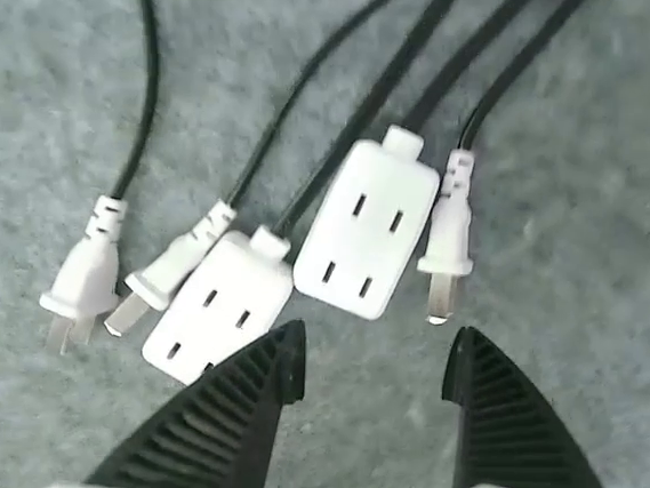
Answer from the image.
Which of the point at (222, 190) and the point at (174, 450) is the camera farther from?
the point at (222, 190)
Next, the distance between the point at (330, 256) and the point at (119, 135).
approx. 79 millimeters
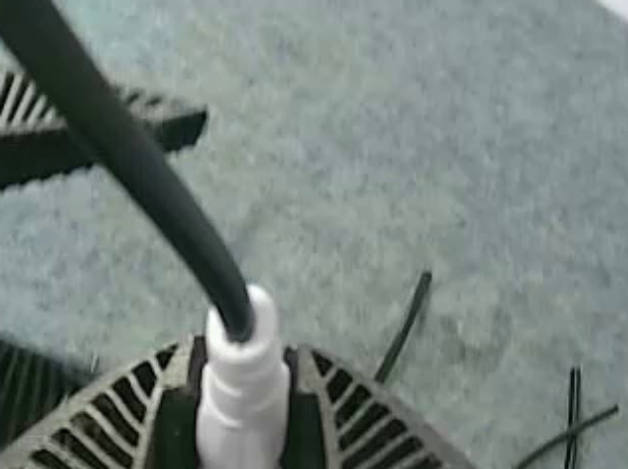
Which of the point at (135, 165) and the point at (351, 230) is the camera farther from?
the point at (351, 230)
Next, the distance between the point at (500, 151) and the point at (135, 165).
approx. 443 millimeters
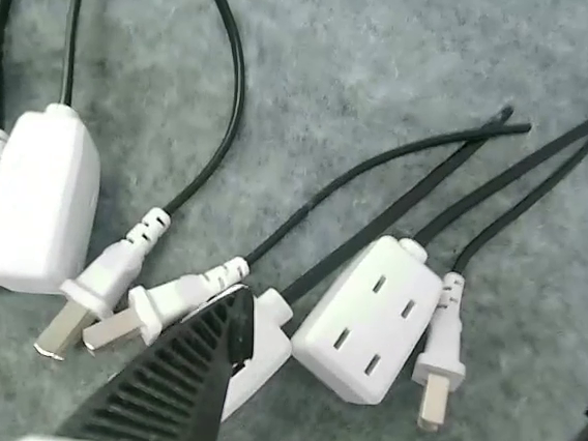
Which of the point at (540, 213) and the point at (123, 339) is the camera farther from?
the point at (540, 213)
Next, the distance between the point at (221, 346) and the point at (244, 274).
approx. 51 millimeters
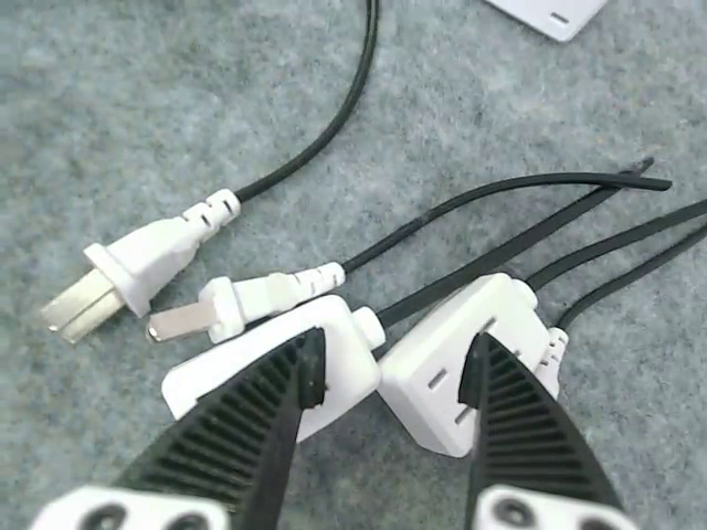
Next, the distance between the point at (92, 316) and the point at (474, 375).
approx. 88 millimeters
